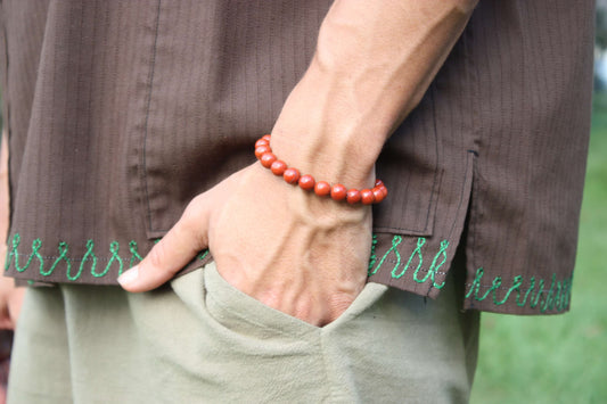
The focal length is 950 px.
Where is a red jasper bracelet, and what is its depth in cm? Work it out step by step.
Pixel: (312, 183)
Endpoints: (255, 155), (378, 203)
Size in pixels = √((378 − 255)² + (203 − 155)²) = 132 px
Physical size ≈ 6.8 cm
Depth = focal length × physical size ÷ size in pixels = 950 × 6.8 ÷ 132 = 48.9 cm
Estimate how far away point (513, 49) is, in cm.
53.4
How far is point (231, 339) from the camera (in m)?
0.49
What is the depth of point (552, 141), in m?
0.54
